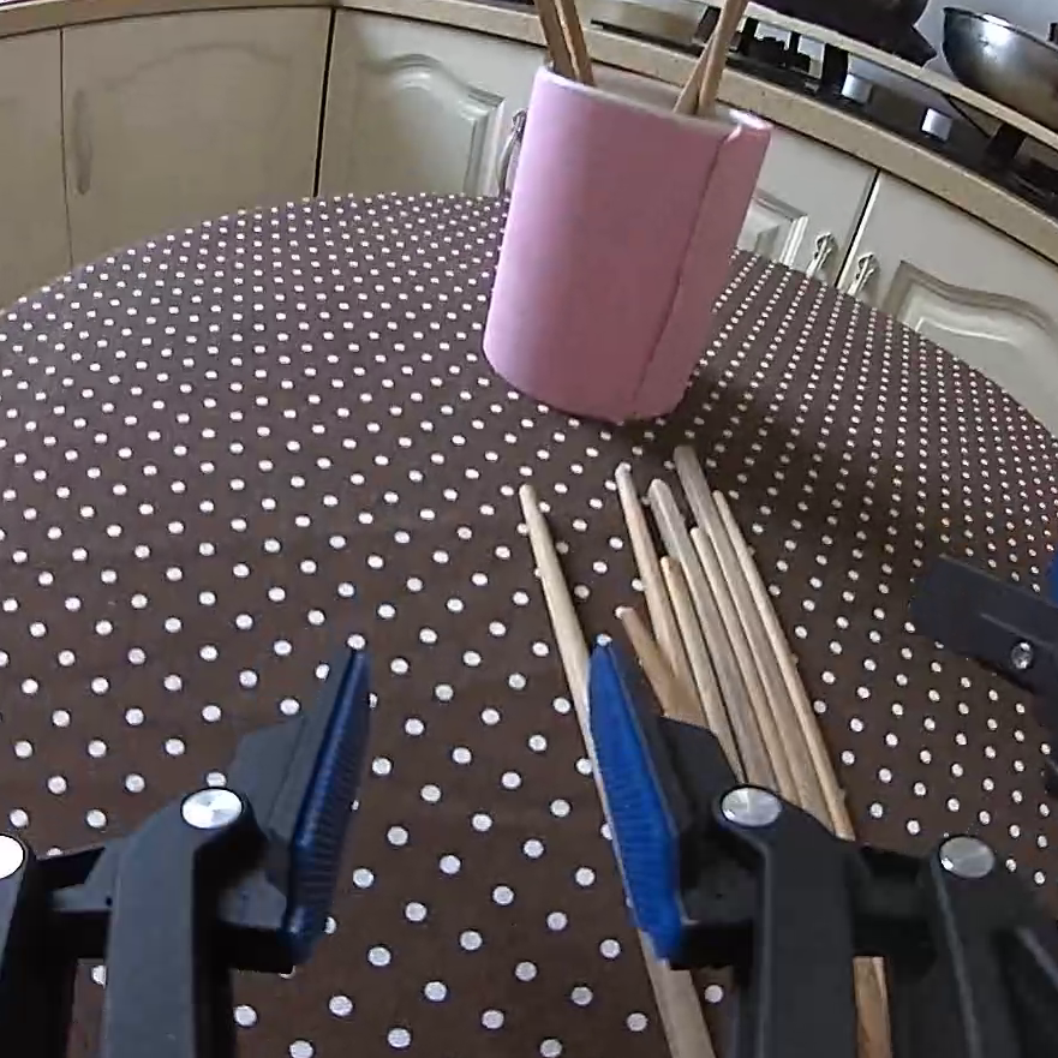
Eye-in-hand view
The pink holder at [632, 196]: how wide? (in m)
0.077 metres.
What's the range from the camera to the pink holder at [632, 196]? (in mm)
209 millimetres.
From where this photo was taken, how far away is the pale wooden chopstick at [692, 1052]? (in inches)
4.1 inches.
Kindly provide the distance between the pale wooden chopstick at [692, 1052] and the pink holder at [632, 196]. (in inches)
8.6 inches.
